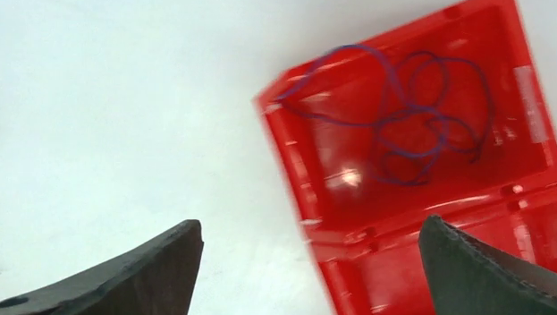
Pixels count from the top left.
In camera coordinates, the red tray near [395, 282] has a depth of 12.3 in.
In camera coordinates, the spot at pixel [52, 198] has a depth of 15.7 in.
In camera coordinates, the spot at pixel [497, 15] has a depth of 8.5 in.
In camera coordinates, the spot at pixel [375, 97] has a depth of 12.0 in.
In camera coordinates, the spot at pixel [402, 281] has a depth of 12.2 in.
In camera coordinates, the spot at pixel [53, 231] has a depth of 15.9 in.
